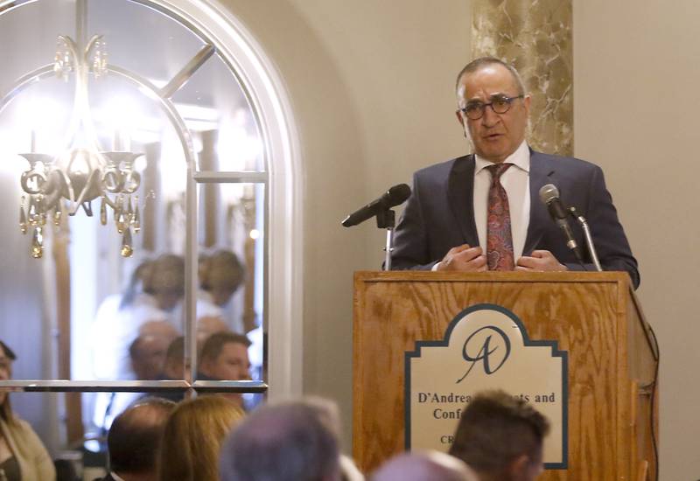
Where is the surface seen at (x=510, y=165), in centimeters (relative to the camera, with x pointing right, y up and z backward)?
(56, 26, -817)

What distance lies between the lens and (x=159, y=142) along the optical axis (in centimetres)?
1200

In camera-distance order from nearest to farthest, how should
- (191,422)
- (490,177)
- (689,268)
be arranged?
(191,422) < (490,177) < (689,268)

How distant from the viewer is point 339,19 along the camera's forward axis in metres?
11.7

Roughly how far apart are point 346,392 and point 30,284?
1.82 m

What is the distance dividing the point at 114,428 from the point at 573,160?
2146mm

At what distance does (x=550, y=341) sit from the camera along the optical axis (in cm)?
614

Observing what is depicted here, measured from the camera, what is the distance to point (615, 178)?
11.2m

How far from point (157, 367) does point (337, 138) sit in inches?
60.7

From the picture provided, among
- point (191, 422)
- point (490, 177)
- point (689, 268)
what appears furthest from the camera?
point (689, 268)

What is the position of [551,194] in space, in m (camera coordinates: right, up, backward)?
(0.59, 0.13, -6.77)

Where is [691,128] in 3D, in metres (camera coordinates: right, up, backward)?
(1.63, 0.53, -11.07)

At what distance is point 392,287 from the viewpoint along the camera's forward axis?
6.26 meters

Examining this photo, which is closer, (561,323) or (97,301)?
(561,323)

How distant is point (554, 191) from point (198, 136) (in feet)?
17.7

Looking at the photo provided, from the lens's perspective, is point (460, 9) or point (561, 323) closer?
point (561, 323)

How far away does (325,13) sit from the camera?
1168 cm

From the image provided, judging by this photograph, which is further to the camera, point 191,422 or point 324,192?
point 324,192

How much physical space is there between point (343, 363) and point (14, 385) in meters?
1.73

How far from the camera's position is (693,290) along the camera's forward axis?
11.0 metres

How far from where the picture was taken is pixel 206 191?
12.0m

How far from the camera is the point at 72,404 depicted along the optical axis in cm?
1184

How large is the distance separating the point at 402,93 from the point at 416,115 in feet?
0.44
